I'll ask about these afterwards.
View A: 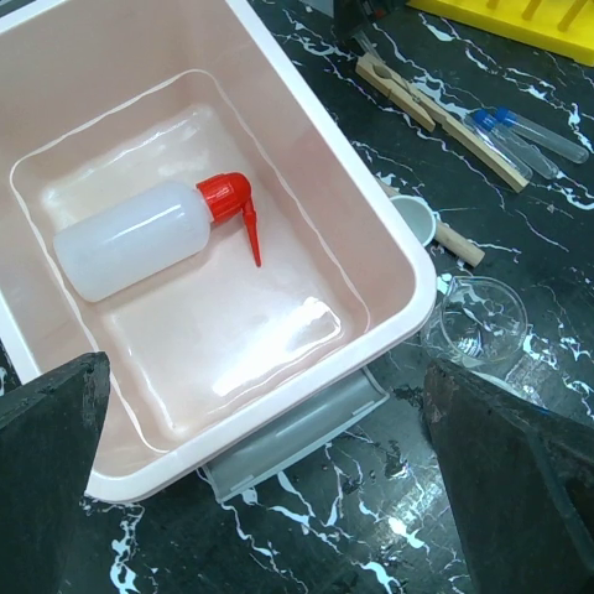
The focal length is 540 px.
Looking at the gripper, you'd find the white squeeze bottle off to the left in this shot.
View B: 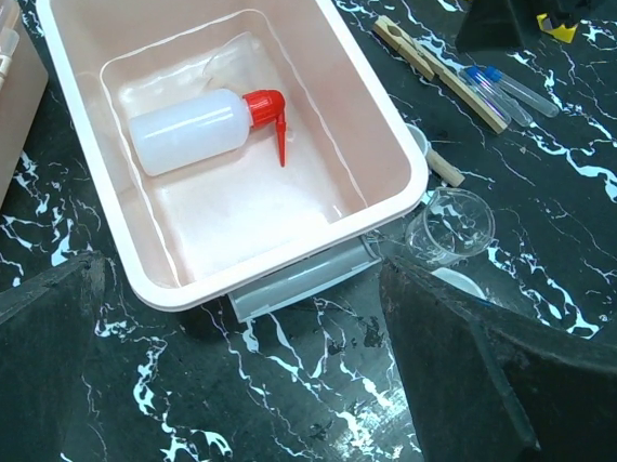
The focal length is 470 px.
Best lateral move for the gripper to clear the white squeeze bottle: right.
